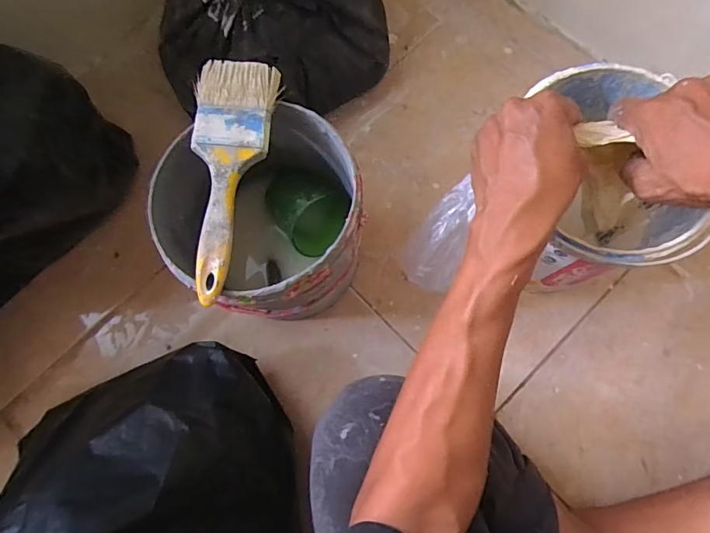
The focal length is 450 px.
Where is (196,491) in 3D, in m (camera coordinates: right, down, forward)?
(-0.126, 0.179, 0.361)

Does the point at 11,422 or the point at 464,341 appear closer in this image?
the point at 464,341

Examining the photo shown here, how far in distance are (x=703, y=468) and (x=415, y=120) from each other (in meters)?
0.510

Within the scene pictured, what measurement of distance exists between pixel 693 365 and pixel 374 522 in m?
0.432

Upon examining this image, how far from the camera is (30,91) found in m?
0.405

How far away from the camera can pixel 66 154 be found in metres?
0.434

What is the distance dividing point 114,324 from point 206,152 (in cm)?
29.5

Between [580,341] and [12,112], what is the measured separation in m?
0.603

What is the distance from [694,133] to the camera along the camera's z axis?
0.302 metres

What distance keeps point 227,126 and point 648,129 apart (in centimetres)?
31.8

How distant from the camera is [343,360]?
1.709 feet

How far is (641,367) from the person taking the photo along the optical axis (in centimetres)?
51.1

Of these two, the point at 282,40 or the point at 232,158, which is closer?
the point at 232,158

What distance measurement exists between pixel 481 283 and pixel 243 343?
328 mm

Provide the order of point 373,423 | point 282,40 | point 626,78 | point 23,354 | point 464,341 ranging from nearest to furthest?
point 464,341 < point 373,423 < point 626,78 < point 282,40 < point 23,354

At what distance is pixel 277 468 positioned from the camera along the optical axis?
0.433 meters

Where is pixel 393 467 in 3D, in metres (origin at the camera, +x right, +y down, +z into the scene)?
(0.025, 0.132, 0.298)

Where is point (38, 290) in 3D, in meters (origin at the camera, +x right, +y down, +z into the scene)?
(-0.398, 0.031, 0.572)

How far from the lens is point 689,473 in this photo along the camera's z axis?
1.589 feet

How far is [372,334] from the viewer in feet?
1.737

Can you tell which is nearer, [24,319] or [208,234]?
[208,234]

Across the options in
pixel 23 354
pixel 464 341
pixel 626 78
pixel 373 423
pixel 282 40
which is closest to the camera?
pixel 464 341

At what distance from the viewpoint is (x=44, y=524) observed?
1.035 feet
